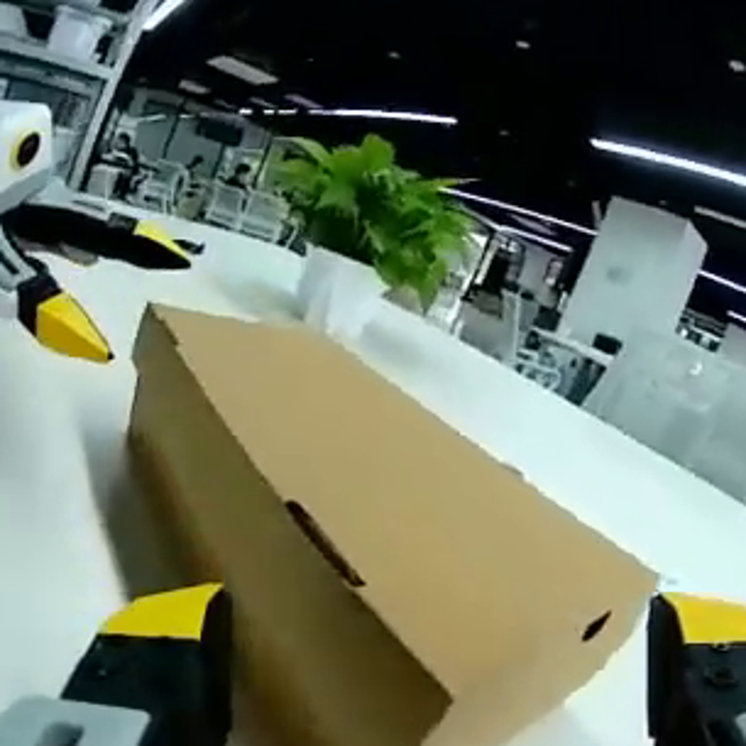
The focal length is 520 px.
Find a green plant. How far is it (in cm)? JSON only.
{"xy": [358, 204], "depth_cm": 77.0}
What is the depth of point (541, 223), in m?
5.50
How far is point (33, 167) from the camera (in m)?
0.24
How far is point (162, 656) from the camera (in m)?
0.07
